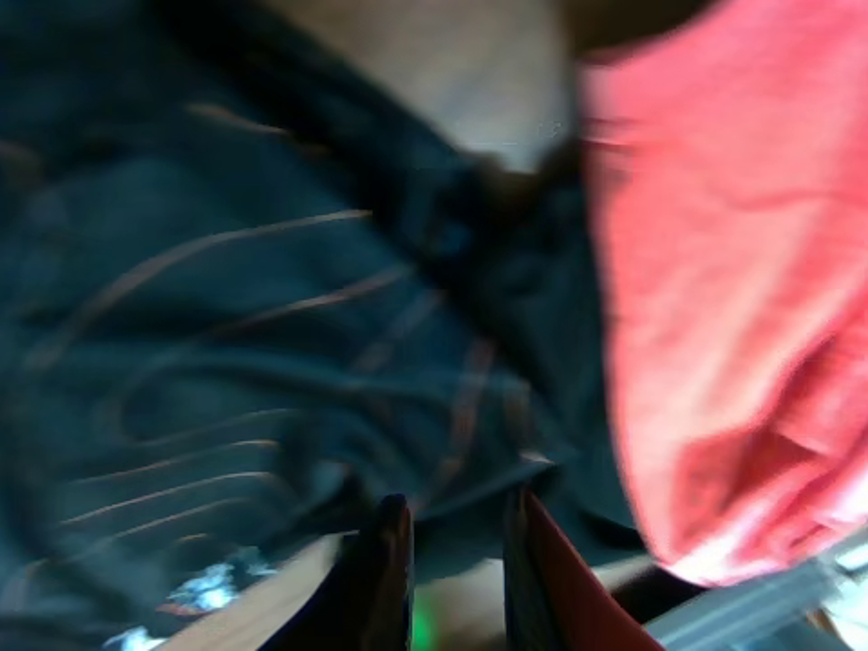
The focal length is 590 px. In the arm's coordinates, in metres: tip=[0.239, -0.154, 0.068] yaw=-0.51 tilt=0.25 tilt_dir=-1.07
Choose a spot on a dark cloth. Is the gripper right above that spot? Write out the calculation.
Dark cloth: pixel (94, 152)
Where the gripper would land: (397, 311)
Error right in the picture: about -0.063 m
Error up in the picture: about 0.045 m
Picture right, in the arm's axes = (cos(yaw), sin(yaw)) = (cos(-0.51), sin(-0.51)) = (0.873, -0.488)
Picture up, in the arm's axes = (-sin(yaw), cos(yaw)) = (0.488, 0.873)
Move = error right * picture right + error up * picture up = -0.063 * (0.873, -0.488) + 0.045 * (0.488, 0.873) = (-0.033, 0.070) m
Target = tip + move = (0.239, -0.154) + (-0.033, 0.070) = (0.206, -0.084) m
Length of the move = sqrt((-0.033)^2 + 0.070^2) = 0.077 m
Lined up (within 0.02 m)? 0.077 >= 0.02, so no
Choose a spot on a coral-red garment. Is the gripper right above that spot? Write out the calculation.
Coral-red garment: pixel (814, 132)
Where the gripper would land: (397, 311)
Error right in the picture: about 0.097 m
Error up in the picture: about 0.046 m
Picture right, in the arm's axes = (cos(yaw), sin(yaw)) = (cos(-0.51), sin(-0.51)) = (0.873, -0.488)
Picture up, in the arm's axes = (-sin(yaw), cos(yaw)) = (0.488, 0.873)
Move = error right * picture right + error up * picture up = 0.097 * (0.873, -0.488) + 0.046 * (0.488, 0.873) = (0.107, -0.007) m
Target = tip + move = (0.239, -0.154) + (0.107, -0.007) = (0.346, -0.161) m
Length of the move = sqrt(0.107^2 + (-0.007)^2) = 0.107 m
Lined up (within 0.02 m)? 0.107 >= 0.02, so no
